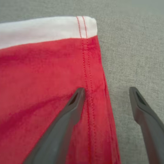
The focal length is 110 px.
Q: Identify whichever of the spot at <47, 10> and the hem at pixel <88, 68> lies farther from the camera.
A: the spot at <47, 10>
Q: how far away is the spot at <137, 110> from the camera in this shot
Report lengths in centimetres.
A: around 7.8 centimetres
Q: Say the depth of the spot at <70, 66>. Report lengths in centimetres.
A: around 11.5 centimetres
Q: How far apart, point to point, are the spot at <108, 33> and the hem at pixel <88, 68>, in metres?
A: around 0.054 metres
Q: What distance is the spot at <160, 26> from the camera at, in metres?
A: around 0.139 metres
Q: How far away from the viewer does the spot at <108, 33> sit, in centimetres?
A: around 13.1 centimetres
